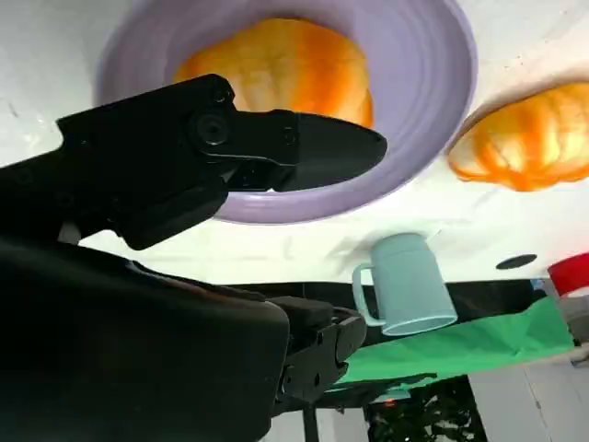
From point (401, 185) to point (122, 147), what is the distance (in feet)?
0.697

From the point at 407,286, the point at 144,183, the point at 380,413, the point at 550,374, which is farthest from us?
the point at 380,413

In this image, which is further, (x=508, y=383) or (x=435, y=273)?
(x=508, y=383)

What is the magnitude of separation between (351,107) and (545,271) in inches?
21.81

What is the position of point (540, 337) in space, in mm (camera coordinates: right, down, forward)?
(548, 252, 794)

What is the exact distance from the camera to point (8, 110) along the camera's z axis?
0.634 feet

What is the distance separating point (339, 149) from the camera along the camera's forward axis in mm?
103

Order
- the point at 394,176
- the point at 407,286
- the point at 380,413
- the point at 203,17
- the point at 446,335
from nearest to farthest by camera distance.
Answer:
the point at 203,17, the point at 394,176, the point at 407,286, the point at 446,335, the point at 380,413

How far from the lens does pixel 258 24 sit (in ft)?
0.548

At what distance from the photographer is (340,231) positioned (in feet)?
1.214

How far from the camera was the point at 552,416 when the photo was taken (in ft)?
5.947

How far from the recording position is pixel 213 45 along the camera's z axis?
17.6 centimetres

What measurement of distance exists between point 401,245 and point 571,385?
7.183 ft

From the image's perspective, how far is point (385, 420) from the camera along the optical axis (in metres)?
3.432

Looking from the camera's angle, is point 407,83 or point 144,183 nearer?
point 144,183

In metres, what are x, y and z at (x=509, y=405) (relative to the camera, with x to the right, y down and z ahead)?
(1.193, 1.008, 1.982)

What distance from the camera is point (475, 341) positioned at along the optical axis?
2.547ft

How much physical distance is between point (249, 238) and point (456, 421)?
149.29 inches

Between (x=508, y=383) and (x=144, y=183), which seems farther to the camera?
(x=508, y=383)

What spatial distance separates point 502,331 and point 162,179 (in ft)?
2.932

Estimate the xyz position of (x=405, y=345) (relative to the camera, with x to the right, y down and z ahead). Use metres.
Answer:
(0.231, 0.254, 0.751)

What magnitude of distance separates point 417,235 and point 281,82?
0.277 metres

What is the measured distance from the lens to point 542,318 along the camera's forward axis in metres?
0.807
